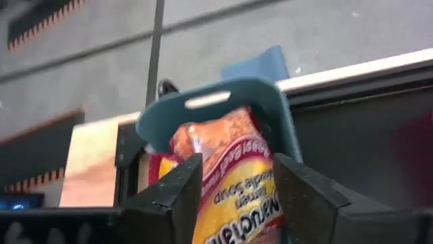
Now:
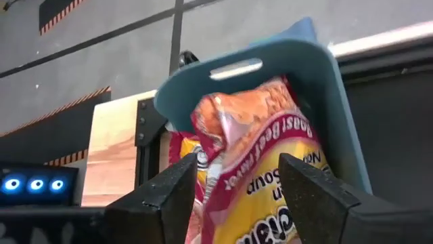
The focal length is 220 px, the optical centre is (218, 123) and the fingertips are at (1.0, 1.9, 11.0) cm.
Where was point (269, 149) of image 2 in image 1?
[232, 168]
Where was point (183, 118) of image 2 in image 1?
[161, 142]
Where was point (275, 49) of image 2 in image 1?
[239, 84]
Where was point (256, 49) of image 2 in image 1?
[225, 83]
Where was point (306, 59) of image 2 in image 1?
[264, 94]
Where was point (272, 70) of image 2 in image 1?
[239, 101]
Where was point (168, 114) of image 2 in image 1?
[149, 138]
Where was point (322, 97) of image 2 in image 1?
[278, 123]
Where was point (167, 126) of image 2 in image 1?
[146, 148]
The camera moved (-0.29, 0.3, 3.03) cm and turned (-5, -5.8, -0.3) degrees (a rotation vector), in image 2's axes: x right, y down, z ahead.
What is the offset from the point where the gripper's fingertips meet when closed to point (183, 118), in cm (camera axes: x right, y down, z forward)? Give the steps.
In image 1: (161, 142)
Lens distortion: small
Corrected for the turn = (161, 142) rotated by (5, 5.8, 0.3) degrees = (184, 122)
Parallax in y = 122 - 118 = 4 px, too small to triangulate
Estimated depth ≈ 21.9 cm
Right of the camera = (x - centre x) × depth / focal length = (183 - 218) × 21.9 / 220 = -3.5 cm
Down from the camera = (y - centre y) × depth / focal length = (118 - 123) × 21.9 / 220 = -0.5 cm
Offset = (right, down, depth) - fingertips = (-3.5, -0.5, 21.9) - (1.0, 1.9, 11.0) = (-4.5, -2.4, 10.9) cm
If I closed now, would that point be between the fingertips? no
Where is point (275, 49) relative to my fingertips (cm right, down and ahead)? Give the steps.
In image 1: (239, 84)
Lens distortion: small, but the parallax is too slight for a reliable depth
Estimated depth ≈ 16.3 cm
Right of the camera = (x - centre x) × depth / focal length = (275 - 218) × 16.3 / 220 = 4.2 cm
Down from the camera = (y - centre y) × depth / focal length = (49 - 123) × 16.3 / 220 = -5.5 cm
Offset = (right, down, depth) - fingertips = (4.2, -5.5, 16.3) - (1.0, 1.9, 11.0) = (3.2, -7.4, 5.3) cm
If I closed now, would that point be between the fingertips? no
